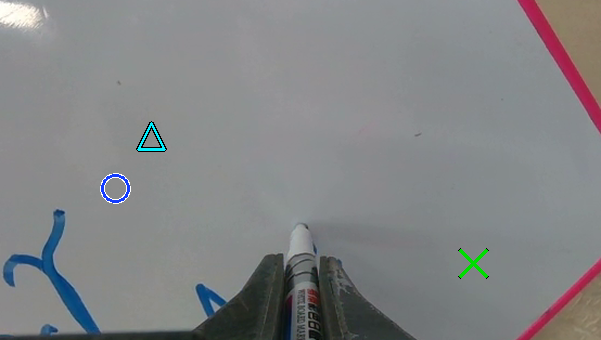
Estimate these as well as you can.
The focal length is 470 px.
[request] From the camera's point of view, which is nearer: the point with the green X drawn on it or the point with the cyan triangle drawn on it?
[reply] The point with the cyan triangle drawn on it
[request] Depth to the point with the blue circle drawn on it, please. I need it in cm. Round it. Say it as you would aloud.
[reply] Sixteen centimetres
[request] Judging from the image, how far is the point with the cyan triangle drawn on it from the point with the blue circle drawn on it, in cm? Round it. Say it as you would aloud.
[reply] Two centimetres
